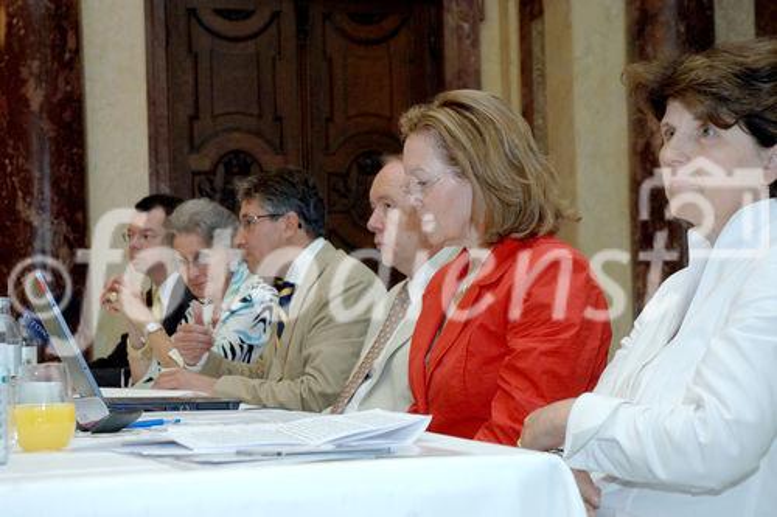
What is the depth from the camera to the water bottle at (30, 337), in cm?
500.4
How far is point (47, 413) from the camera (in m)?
3.361
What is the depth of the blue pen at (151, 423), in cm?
406.1
